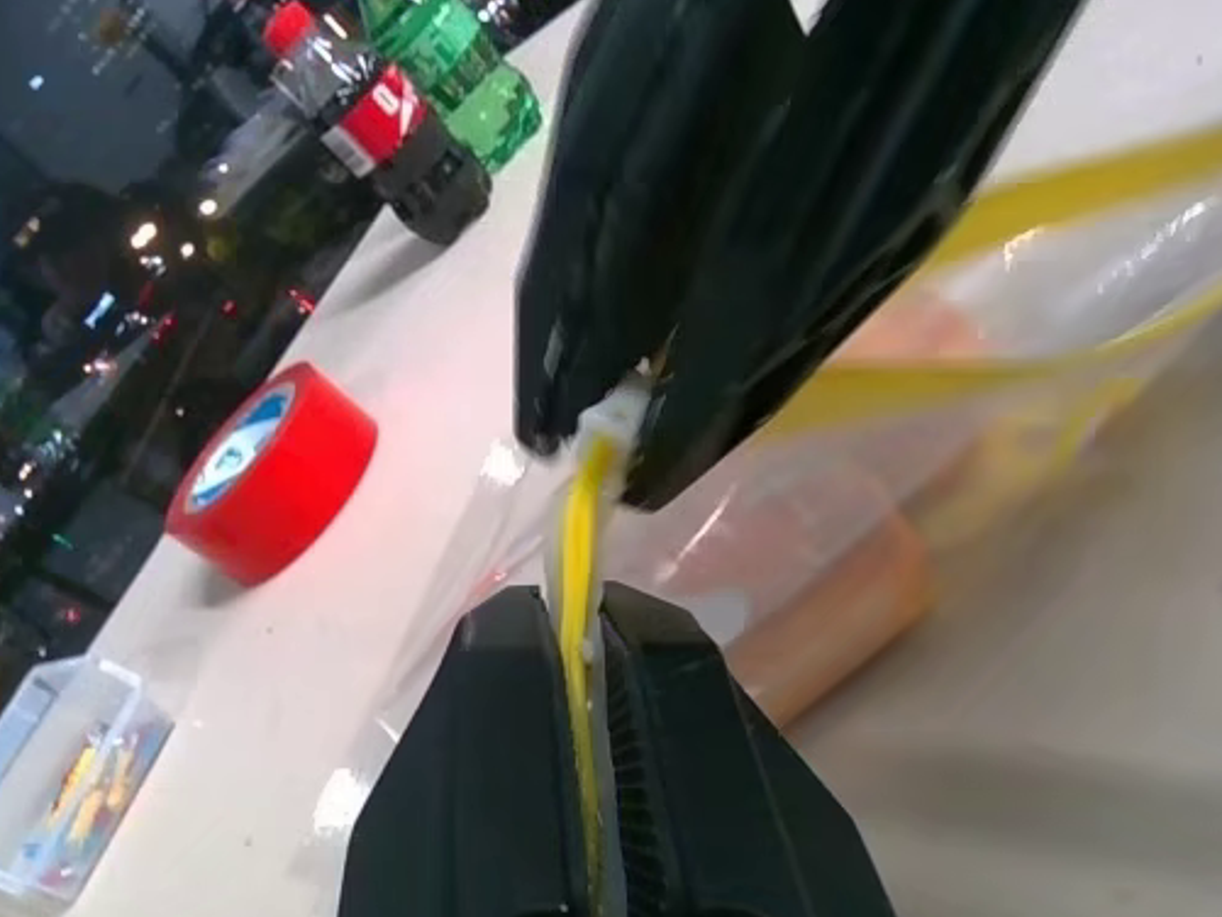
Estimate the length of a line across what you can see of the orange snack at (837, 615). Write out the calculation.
Real span ≈ 1.7 cm
Endpoints: (811, 583), (871, 656)
Span in pixels = √((871 − 811)² + (656 − 583)²) = 94 px
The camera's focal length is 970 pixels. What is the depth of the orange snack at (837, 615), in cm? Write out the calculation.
Depth = focal length × real span ÷ span in pixels = 970 × 1.7 ÷ 94 = 17.5 cm
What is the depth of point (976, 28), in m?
0.069
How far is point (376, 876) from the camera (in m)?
0.063
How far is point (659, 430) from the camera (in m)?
0.085
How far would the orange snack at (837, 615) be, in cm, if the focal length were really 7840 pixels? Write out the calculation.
Depth = focal length × real span ÷ span in pixels = 7840 × 1.7 ÷ 94 = 141.8 cm
